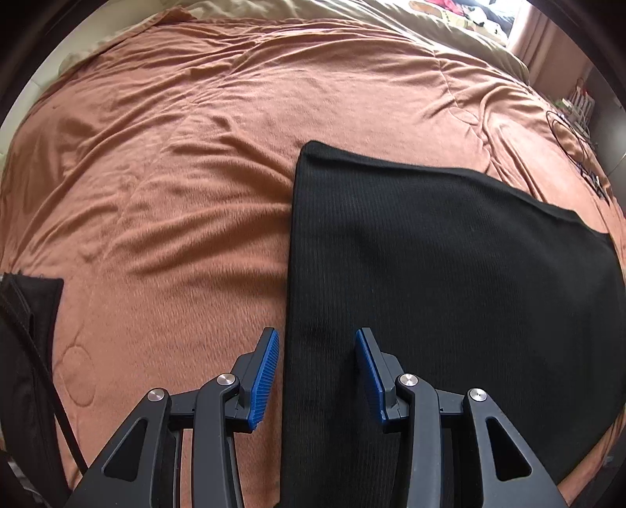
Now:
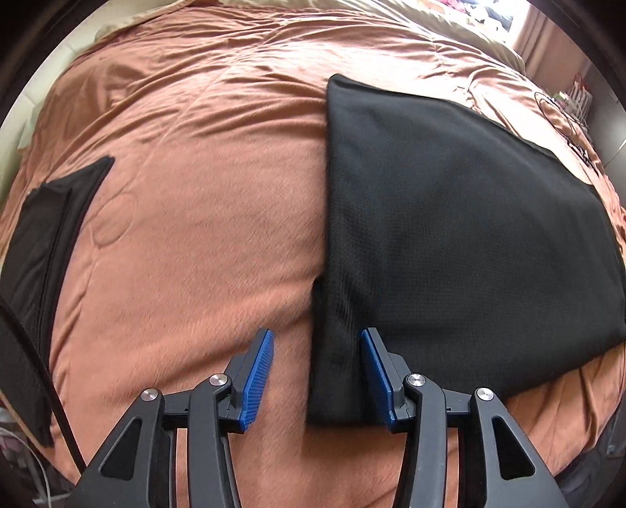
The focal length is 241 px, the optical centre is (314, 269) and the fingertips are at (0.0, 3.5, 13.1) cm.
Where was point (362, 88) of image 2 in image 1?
[344, 166]
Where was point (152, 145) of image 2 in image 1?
[93, 270]
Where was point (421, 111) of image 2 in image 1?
[421, 204]
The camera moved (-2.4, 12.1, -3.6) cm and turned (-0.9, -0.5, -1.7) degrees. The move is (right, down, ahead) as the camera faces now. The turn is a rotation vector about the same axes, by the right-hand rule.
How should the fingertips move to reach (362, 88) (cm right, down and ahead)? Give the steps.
Match in image 1: (344, 166)
Lens distortion: too large to triangulate
Depth by eye ≈ 20.7 cm
Right of the camera ≈ 5.3 cm
Down from the camera ≈ -20.0 cm
Offset = (right, down, depth) - fingertips = (5.3, -20.0, 20.7) - (0.0, 3.5, 13.1) = (5.3, -23.5, 7.6) cm
Between the fingers? no
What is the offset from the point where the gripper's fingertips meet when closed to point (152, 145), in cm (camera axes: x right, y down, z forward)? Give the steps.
Match in image 1: (93, 270)
Lens distortion: too large to triangulate
Depth by eye ≈ 18.0 cm
Right of the camera ≈ -16.6 cm
Down from the camera ≈ -12.8 cm
Offset = (right, down, depth) - fingertips = (-16.6, -12.8, 18.0) - (0.0, 3.5, 13.1) = (-16.6, -16.3, 4.9) cm
Between the fingers? no
